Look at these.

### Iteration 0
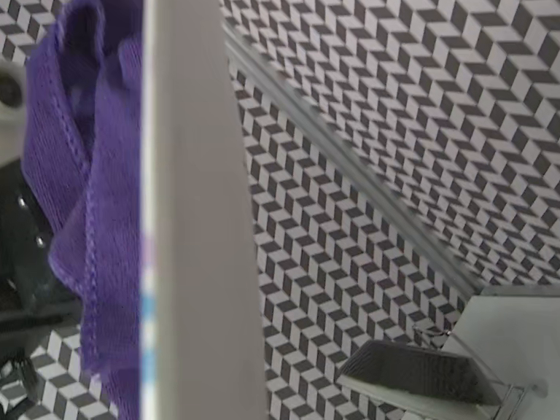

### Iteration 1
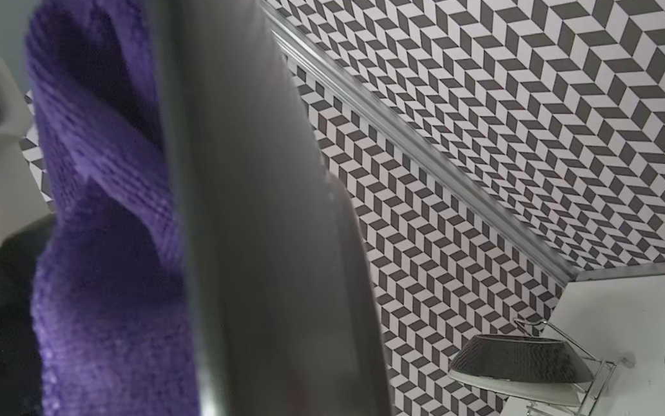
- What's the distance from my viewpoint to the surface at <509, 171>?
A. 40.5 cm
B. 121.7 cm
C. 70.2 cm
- C
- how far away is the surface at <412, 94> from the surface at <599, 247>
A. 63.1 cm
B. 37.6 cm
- B
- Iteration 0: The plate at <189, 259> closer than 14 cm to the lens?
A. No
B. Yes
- B
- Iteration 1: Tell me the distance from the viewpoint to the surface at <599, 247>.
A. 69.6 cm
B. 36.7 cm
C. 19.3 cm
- A
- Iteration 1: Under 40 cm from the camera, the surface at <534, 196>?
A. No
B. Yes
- A
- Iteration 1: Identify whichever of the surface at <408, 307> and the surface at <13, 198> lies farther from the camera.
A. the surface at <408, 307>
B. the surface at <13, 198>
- A
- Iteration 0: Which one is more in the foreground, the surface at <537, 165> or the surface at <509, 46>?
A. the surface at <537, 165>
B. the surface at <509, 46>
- B
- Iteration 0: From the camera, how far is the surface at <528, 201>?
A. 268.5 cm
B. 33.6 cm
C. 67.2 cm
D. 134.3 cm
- C
